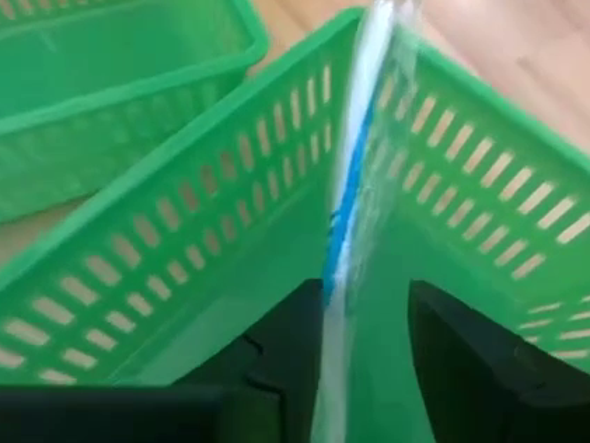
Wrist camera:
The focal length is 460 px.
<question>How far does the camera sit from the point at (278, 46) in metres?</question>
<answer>The distance between the lens and the point at (278, 46) is 0.204 m.</answer>
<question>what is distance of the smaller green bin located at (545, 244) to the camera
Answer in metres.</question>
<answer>The smaller green bin located at (545, 244) has a depth from the camera of 0.136 m.</answer>
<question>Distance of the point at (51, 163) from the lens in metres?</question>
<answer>The point at (51, 163) sits 0.135 m from the camera.</answer>
